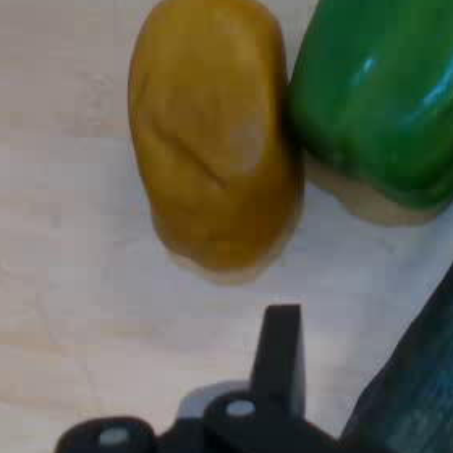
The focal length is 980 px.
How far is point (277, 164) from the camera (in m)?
0.283
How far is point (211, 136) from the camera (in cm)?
27.7
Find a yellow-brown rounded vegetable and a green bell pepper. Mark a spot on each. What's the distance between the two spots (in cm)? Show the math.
Yellow-brown rounded vegetable: pixel (220, 162), depth: about 27.7 cm
Green bell pepper: pixel (436, 33), depth: about 26.7 cm
Difference in the image plane: about 7.0 cm
Depth difference = 27.7 - 26.7 = 1.0 cm
Straight-line distance = sqrt(difference in the image plane^2 + depth difference^2) = sqrt(7.0^2 + 1.0^2) = 7.1 cm
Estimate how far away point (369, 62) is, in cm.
26.9
